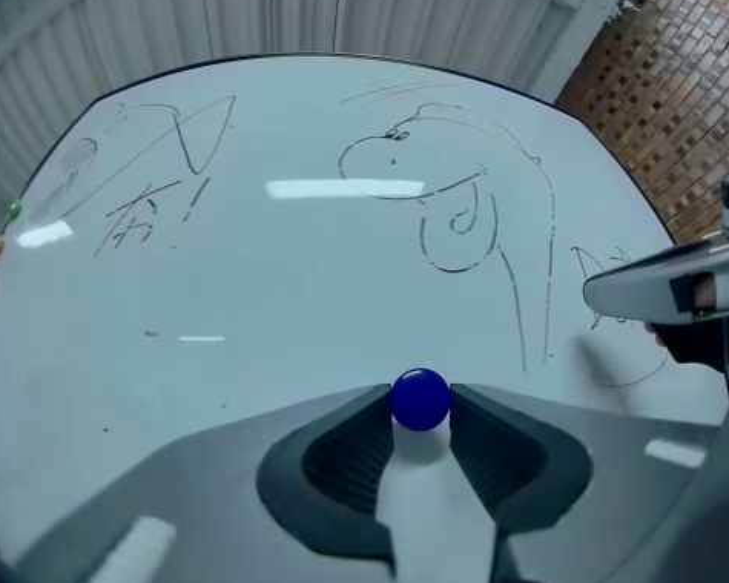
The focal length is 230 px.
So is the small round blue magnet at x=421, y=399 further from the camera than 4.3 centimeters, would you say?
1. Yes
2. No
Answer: 1
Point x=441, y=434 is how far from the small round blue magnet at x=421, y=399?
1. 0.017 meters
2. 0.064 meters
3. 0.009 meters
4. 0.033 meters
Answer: 4
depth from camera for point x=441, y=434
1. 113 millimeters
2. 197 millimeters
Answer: 1
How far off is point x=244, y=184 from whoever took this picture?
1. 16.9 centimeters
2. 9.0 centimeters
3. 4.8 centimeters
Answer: 1
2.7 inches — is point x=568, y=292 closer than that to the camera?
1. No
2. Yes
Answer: 1
